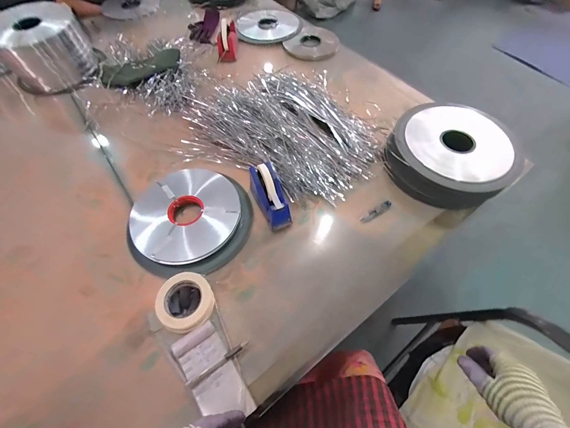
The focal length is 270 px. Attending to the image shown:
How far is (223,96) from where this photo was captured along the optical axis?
2.927 feet

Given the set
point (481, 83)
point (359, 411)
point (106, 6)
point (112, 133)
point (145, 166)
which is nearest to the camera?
point (359, 411)

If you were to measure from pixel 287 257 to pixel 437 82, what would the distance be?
2334 millimetres

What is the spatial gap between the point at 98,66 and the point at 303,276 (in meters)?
1.115

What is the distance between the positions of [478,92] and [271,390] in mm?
2532

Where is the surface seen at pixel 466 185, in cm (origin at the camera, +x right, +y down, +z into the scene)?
(47.4, -7.4, 71.3)

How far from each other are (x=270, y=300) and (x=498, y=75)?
2536 millimetres

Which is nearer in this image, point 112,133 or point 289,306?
point 289,306

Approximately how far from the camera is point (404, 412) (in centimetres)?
66.8

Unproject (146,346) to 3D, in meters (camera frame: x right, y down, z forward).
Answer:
(-0.290, 0.279, 0.572)

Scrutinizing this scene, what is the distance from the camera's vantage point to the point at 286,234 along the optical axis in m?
0.712

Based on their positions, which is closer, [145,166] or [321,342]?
[321,342]

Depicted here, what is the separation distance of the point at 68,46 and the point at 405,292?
1699mm

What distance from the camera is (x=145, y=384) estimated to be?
1.749ft

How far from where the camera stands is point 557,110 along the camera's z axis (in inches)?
72.96

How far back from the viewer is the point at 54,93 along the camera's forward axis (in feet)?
3.106

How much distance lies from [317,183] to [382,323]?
873mm

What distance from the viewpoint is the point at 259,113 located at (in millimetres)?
843

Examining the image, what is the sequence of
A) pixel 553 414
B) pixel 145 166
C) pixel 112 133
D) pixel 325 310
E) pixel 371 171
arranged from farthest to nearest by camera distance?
1. pixel 112 133
2. pixel 145 166
3. pixel 371 171
4. pixel 325 310
5. pixel 553 414

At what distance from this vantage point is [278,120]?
0.830 metres

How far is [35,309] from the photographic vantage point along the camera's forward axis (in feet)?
2.285

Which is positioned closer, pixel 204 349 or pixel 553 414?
pixel 553 414

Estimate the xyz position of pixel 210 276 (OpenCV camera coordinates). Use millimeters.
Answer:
(-175, 144, 633)
